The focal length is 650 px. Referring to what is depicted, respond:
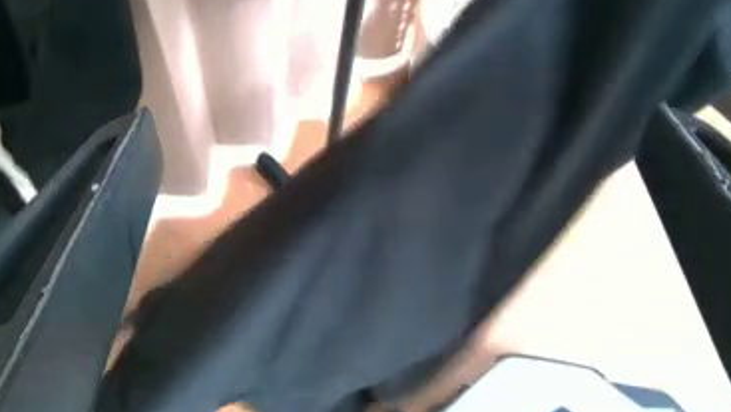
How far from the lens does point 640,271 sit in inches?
58.78

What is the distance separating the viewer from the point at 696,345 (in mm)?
1418

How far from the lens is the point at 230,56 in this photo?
1085 millimetres

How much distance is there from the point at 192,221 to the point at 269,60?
0.431 meters

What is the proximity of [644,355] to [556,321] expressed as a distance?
7.71 inches

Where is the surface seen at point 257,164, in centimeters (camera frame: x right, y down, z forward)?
(-24.3, -9.7, 145.4)

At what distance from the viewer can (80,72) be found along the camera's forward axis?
0.557 metres

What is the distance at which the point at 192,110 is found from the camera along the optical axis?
3.679ft

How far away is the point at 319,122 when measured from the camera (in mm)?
1538

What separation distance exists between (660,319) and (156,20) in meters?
1.215

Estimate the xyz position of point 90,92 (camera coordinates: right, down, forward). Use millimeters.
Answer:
(-247, -102, 569)

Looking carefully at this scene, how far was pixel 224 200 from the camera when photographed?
1422 mm

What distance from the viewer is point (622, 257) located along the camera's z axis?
1.503 meters

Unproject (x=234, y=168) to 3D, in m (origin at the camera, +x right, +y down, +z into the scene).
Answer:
(-0.297, -0.088, 1.456)

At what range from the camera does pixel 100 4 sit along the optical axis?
0.571 meters

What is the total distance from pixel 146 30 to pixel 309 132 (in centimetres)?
70.8
